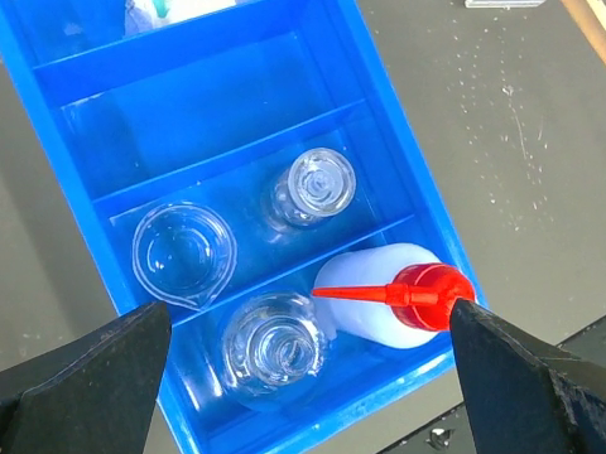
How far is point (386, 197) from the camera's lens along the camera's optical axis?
1.138 ft

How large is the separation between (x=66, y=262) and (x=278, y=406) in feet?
0.555

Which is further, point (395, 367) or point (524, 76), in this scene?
point (524, 76)

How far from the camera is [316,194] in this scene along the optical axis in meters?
0.275

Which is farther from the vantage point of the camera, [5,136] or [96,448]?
[5,136]

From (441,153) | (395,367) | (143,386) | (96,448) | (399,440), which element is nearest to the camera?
(96,448)

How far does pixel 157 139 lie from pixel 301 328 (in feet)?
0.549

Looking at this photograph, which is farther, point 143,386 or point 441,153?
point 441,153

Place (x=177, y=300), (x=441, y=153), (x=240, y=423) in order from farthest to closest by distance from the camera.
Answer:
(x=441, y=153)
(x=240, y=423)
(x=177, y=300)

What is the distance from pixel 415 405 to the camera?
374 mm

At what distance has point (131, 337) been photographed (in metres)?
0.119

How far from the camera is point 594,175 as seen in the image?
44.1 centimetres

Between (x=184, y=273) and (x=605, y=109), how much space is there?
40.1 centimetres

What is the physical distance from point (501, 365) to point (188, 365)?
265 millimetres

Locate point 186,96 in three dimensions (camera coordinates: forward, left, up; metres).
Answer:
(0.356, 0.083, 0.093)

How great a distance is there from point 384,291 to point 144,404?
12.7cm

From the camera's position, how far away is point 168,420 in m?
0.250

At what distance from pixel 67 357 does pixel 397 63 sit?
368mm

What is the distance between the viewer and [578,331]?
1.369ft

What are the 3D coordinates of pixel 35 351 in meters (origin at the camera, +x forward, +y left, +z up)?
(0.315, 0.174, -0.081)

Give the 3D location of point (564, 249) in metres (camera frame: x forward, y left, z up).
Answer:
(0.424, -0.227, -0.019)

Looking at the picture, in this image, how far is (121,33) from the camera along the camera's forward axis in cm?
35.2

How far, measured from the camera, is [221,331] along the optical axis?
0.326 meters
